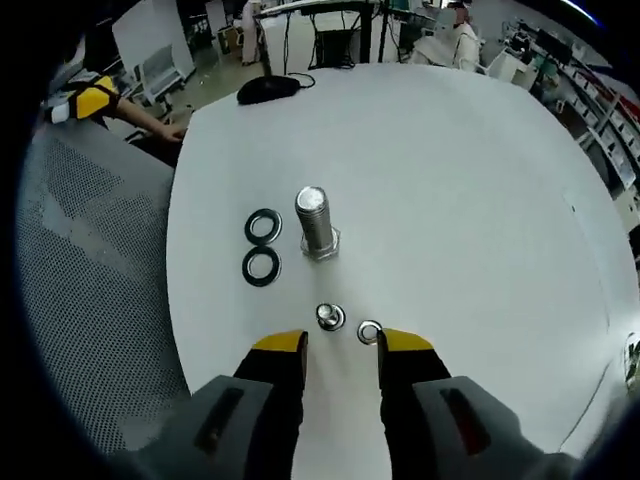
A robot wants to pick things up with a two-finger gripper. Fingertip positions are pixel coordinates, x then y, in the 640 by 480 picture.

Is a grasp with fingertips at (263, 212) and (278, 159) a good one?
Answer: No

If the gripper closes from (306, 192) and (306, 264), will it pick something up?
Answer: Yes

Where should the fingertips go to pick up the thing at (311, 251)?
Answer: [[293, 230], [340, 223]]

